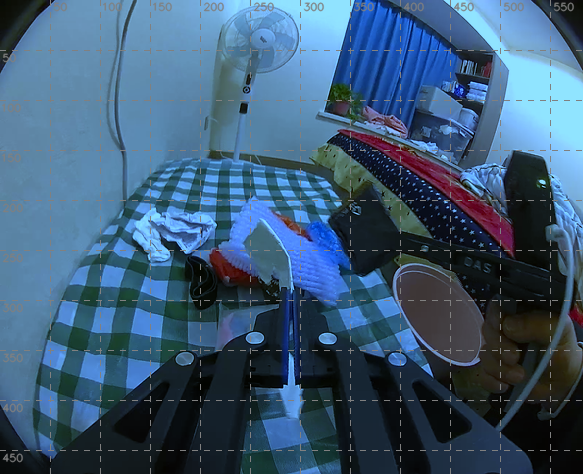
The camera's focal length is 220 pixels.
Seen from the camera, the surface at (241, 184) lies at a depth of 0.52 metres.
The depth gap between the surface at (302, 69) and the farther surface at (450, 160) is 0.68 metres.
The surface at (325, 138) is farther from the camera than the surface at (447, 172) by 0.58 metres.
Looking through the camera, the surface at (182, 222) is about 0.31 metres away.
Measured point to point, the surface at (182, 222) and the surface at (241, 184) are 0.23 metres apart.
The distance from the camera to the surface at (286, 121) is 1.46 metres.
